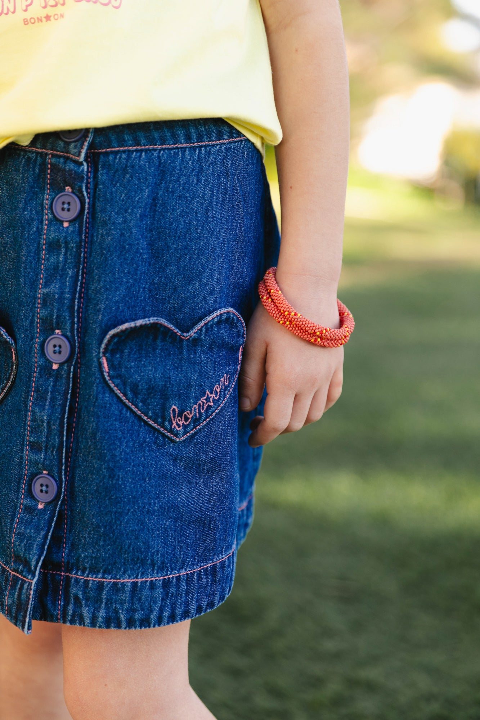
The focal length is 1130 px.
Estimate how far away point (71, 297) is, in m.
0.671
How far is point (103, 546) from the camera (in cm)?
67.3
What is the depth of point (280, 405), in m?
0.741
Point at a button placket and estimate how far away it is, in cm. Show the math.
Location: (43, 374)
Edges: (28, 612), (71, 162)
Apparent size = sqrt((71 - 28)^2 + (612 - 162)^2) = 452 px
True size: about 27.0 cm
Depth = focal length * true size / apparent size = 1130 * 27.0 / 452 = 67.5 cm
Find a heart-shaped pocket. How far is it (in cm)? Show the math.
Location: (175, 369)
Edges: (107, 381), (240, 358)
Apparent size = sqrt((240 - 107)^2 + (381 - 358)^2) = 135 px
True size: about 8.1 cm
Depth = focal length * true size / apparent size = 1130 * 8.1 / 135 = 67.8 cm
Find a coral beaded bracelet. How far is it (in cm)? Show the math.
Location: (301, 322)
Edges: (258, 290), (347, 341)
Apparent size = sqrt((347 - 258)^2 + (341 - 290)^2) = 103 px
True size: about 6.6 cm
Depth = focal length * true size / apparent size = 1130 * 6.6 / 103 = 72.4 cm
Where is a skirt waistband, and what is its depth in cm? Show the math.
Location: (135, 136)
Edges: (10, 145), (243, 134)
Apparent size = sqrt((243 - 10)^2 + (145 - 134)^2) = 233 px
True size: about 14.0 cm
Depth = focal length * true size / apparent size = 1130 * 14.0 / 233 = 67.9 cm
